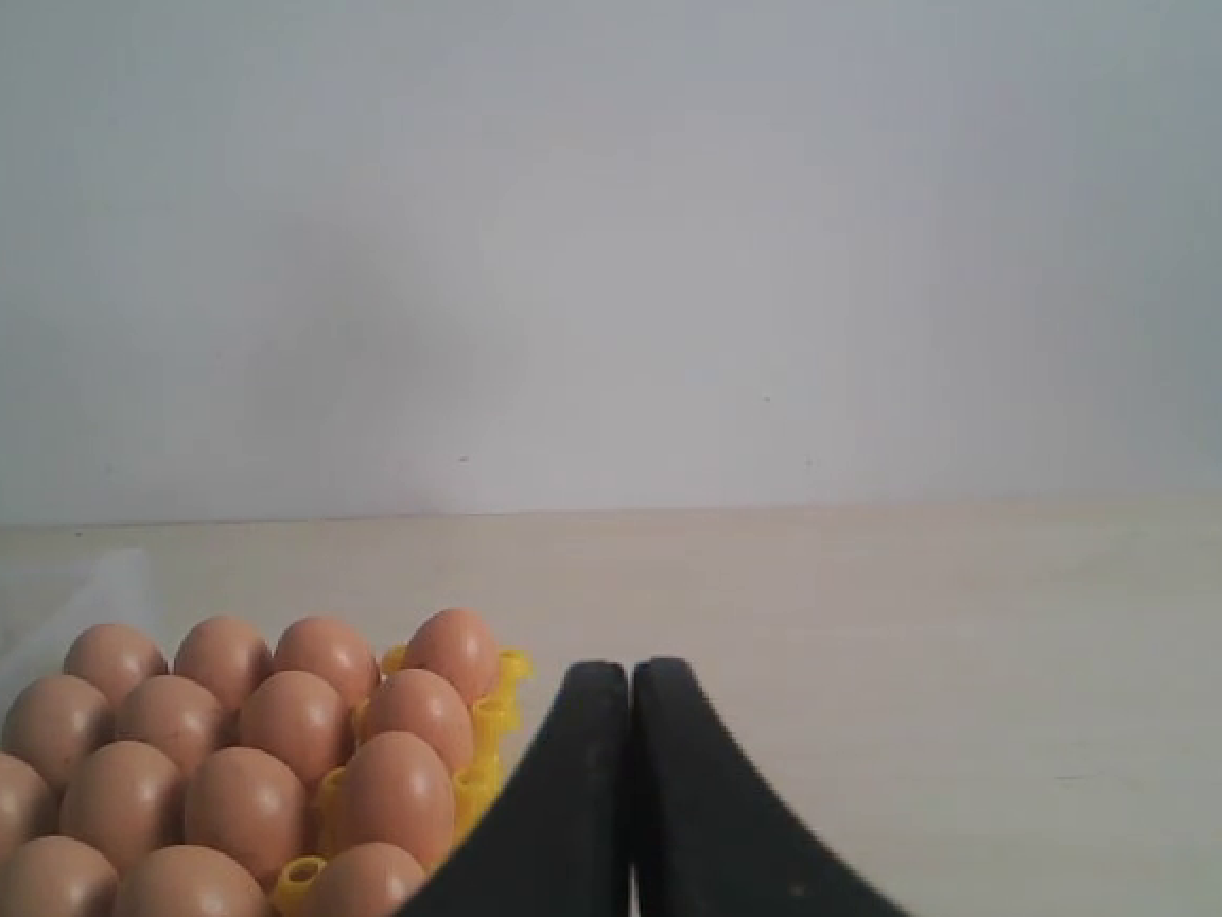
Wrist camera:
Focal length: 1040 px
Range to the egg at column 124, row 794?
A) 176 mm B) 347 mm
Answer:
B
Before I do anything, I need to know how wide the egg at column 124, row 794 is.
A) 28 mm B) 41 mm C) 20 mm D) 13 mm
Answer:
B
